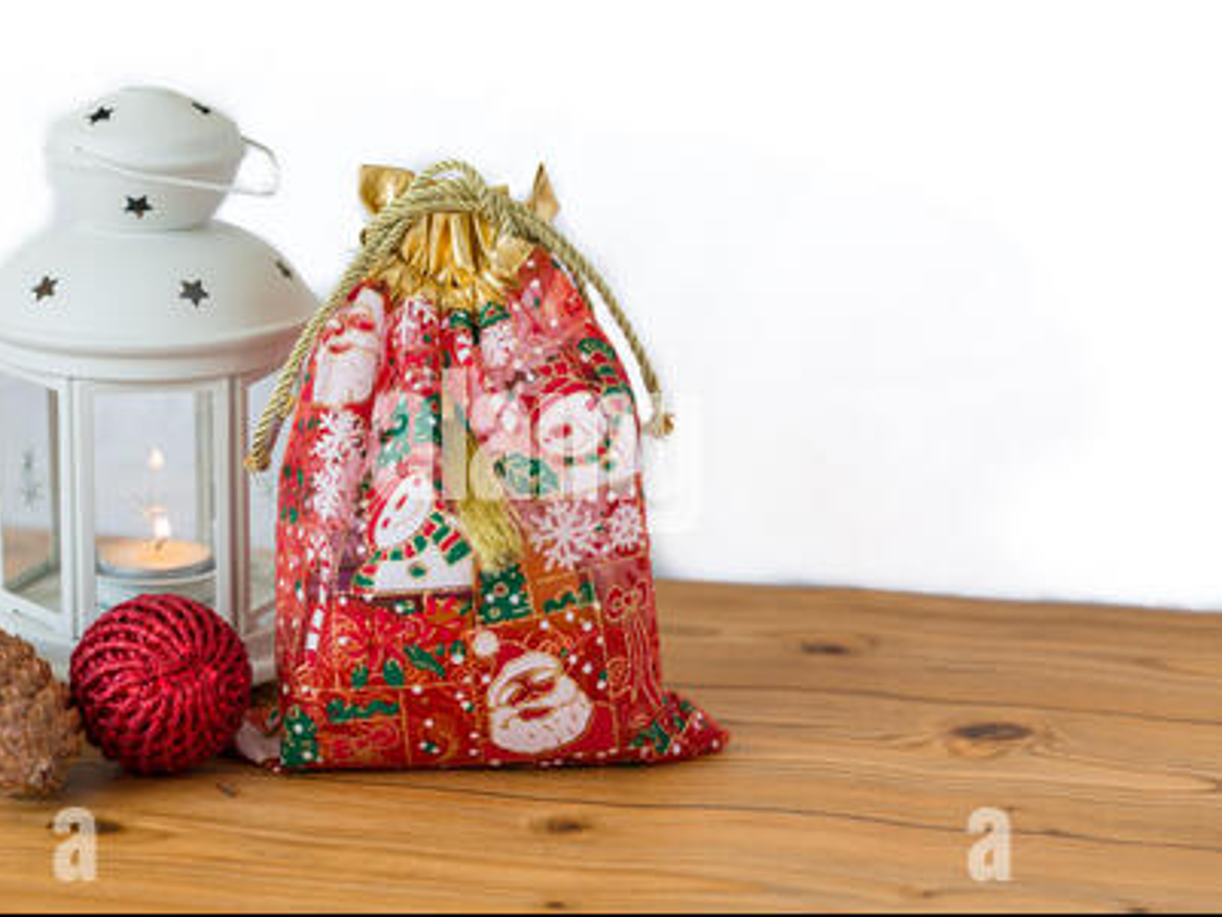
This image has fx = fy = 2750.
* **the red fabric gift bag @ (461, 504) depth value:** 37.7in.
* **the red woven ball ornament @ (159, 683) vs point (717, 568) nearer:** The red woven ball ornament @ (159, 683).
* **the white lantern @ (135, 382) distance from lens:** 39.1in.
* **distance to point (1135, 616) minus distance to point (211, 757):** 6.5in.
